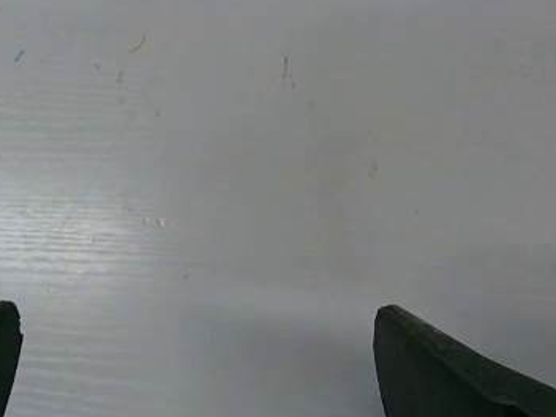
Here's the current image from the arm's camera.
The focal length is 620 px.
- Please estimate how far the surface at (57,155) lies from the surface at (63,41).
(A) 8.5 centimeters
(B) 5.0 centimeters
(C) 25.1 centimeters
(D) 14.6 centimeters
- B
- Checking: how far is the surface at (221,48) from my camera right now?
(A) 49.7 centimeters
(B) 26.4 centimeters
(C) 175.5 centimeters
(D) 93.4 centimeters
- B
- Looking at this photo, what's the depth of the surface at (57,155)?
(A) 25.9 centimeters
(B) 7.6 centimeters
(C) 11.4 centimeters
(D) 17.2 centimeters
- A
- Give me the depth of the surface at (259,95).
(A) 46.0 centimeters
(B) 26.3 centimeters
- B
